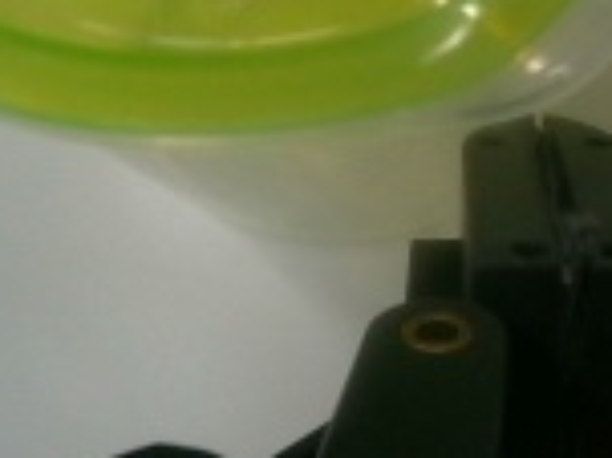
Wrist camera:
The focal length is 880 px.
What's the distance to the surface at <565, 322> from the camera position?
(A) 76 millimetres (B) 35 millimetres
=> A
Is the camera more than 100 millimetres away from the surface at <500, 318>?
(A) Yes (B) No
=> B
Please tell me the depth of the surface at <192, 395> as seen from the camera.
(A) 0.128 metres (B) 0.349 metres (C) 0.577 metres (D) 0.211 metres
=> A
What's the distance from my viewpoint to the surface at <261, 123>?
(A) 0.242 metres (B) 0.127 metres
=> B
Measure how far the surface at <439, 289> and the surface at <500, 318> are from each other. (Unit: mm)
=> 10 millimetres
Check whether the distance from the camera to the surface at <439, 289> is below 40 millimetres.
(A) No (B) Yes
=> A
